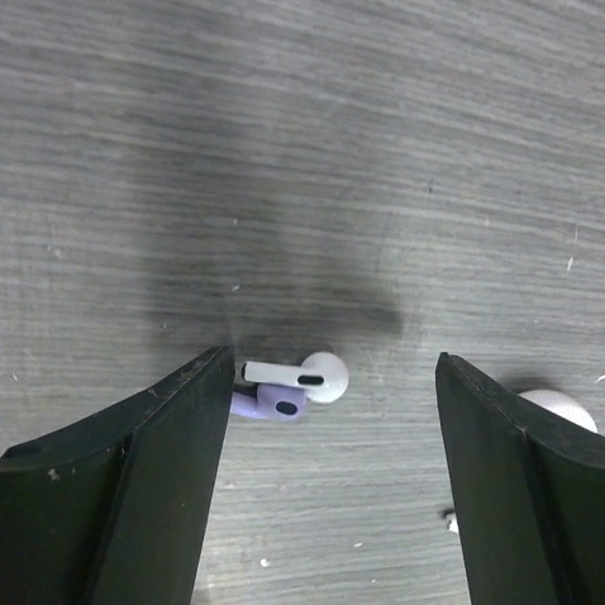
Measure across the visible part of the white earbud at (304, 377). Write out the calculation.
True span ≈ 3.3 cm
Edge pixels: (243, 377), (348, 377)
Span in the image = 348 - 243 = 105 px
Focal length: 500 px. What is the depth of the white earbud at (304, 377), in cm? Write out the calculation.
Distance from the camera = focal length * true span / span in the image = 500 * 3.3 / 105 = 15.7 cm
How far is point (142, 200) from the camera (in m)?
0.130
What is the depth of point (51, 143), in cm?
12.0
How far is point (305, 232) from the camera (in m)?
0.145
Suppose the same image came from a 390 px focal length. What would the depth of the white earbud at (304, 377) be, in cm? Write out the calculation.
Distance from the camera = focal length * true span / span in the image = 390 * 3.3 / 105 = 12.3 cm
